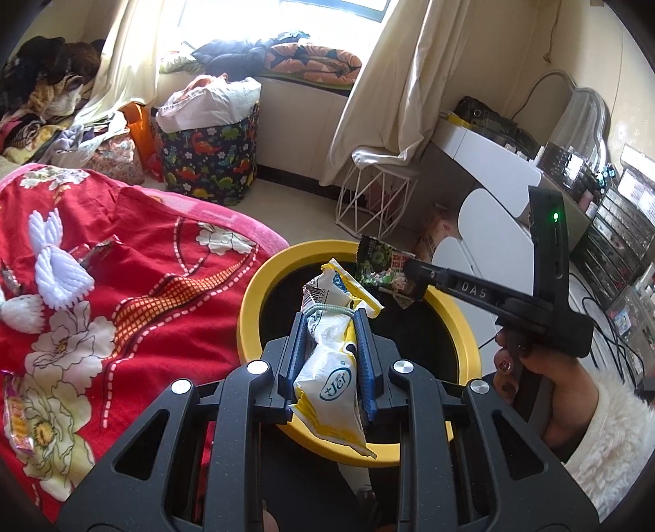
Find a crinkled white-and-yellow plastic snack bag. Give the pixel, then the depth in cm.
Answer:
[333,368], 8.4 cm

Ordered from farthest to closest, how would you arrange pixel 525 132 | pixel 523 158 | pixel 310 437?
pixel 525 132, pixel 523 158, pixel 310 437

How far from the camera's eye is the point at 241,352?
0.18 m

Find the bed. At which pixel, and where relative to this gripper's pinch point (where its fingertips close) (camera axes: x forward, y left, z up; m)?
(123, 262), offset (0.074, 0.217, 0.033)

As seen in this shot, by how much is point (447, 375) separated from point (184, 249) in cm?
34.2

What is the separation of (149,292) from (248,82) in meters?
1.21

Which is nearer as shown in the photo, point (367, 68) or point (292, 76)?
point (367, 68)

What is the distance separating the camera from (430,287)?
0.32 m

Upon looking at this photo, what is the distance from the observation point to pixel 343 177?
1.31 meters

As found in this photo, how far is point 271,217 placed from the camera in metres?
1.24

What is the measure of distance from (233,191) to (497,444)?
1298 mm

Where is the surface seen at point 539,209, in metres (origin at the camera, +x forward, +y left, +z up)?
(0.124, -0.145, 0.035)

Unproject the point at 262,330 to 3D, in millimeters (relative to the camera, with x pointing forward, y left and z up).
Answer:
(218, 59, -63)

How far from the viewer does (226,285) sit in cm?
24.7

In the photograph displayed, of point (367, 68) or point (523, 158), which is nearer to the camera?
point (523, 158)

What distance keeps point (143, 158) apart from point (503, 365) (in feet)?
5.77

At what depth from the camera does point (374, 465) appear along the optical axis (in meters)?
0.14

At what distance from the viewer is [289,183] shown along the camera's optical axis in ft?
4.88

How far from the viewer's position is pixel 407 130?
1.01 meters
